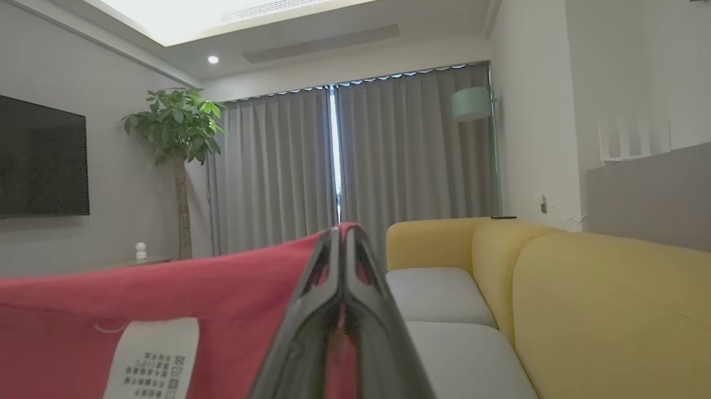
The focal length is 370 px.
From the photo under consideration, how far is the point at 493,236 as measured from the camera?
5.593ft

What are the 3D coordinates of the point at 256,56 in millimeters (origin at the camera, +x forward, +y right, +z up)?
(3540, -966, 1394)

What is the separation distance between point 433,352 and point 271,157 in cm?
307.7

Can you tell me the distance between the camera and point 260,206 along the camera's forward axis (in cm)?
374.7

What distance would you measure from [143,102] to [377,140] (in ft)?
6.962

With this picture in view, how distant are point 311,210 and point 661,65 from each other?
111.59 inches

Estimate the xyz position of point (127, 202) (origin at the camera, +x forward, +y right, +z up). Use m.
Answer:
(2.829, -1.828, -0.025)

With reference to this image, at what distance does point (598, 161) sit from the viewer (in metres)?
1.380

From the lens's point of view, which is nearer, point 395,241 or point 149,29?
point 395,241

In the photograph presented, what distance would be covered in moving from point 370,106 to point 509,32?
139.4 centimetres

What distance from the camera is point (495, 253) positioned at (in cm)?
155.4

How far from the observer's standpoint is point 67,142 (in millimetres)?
2312

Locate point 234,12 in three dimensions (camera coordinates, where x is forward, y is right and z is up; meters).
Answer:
(3.024, -1.007, 1.559)

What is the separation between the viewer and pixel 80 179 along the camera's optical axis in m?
2.368

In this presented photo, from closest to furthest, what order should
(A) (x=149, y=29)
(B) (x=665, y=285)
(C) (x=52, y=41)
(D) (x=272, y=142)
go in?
1. (B) (x=665, y=285)
2. (C) (x=52, y=41)
3. (A) (x=149, y=29)
4. (D) (x=272, y=142)

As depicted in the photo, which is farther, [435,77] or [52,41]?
[435,77]

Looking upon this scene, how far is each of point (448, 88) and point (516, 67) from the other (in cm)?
110.6

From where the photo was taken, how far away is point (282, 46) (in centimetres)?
337.6

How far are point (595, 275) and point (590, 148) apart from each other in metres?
0.899

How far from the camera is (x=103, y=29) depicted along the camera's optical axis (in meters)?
2.778

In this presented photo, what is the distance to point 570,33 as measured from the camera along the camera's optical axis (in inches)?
55.95

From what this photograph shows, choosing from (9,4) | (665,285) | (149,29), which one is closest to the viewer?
(665,285)

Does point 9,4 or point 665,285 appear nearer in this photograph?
point 665,285
